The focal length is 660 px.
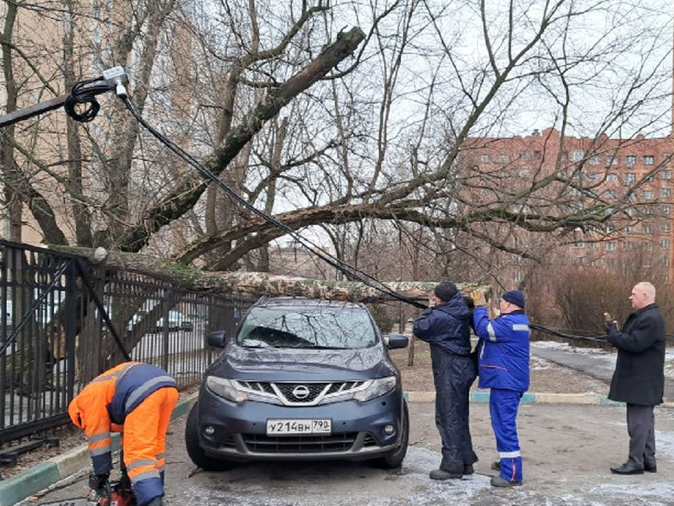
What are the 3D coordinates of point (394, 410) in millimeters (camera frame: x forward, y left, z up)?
(5688, -494, -1360)

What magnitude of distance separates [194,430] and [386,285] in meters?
2.69

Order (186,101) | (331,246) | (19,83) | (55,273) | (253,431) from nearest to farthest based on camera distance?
(253,431)
(55,273)
(19,83)
(186,101)
(331,246)

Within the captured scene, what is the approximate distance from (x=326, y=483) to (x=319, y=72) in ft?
23.2

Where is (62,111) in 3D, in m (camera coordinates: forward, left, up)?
(11.20, 4.66, 2.40)

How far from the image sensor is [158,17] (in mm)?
11086

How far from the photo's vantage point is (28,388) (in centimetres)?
625

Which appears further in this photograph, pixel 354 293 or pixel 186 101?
pixel 186 101

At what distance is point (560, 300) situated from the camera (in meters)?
24.1

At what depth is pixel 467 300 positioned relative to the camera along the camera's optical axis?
256 inches

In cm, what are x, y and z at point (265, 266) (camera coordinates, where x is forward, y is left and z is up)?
(1986, 217, -39)

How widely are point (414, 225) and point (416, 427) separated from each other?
5.81 meters

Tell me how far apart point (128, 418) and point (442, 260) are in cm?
1193

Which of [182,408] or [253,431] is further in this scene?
[182,408]

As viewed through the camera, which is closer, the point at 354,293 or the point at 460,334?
the point at 460,334

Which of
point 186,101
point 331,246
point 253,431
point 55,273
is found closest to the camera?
point 253,431

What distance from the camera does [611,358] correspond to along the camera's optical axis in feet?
59.2

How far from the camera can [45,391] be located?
6590mm

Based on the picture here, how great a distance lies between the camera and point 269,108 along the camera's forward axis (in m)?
10.9

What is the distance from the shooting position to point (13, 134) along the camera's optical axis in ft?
33.7

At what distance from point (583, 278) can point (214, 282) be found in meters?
18.3

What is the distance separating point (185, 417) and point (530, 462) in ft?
15.5

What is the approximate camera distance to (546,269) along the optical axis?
22391mm
